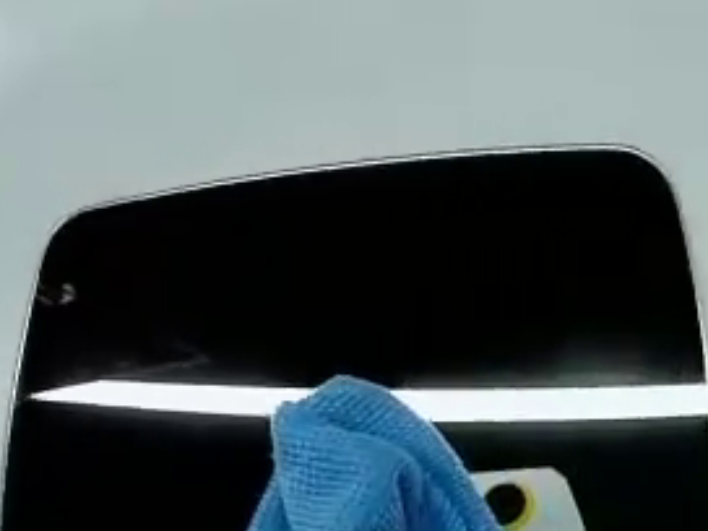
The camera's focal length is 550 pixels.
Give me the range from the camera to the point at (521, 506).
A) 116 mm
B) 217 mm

A

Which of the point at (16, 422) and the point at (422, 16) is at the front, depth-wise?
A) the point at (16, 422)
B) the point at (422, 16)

A

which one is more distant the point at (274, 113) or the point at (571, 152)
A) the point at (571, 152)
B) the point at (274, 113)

B

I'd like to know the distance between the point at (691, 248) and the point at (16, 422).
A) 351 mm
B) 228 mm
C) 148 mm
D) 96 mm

B

